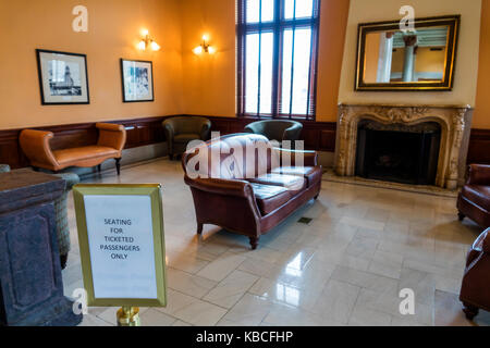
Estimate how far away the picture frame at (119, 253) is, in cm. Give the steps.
Edge pixels: (119, 183), (119, 306)
True size ~ 38.0 cm
Size in the image = 306 - 183 = 123 px
Focal length ~ 340 px
Distance from the camera = focal length * true size / size in the image = 340 * 38.0 / 123 = 105.0 cm
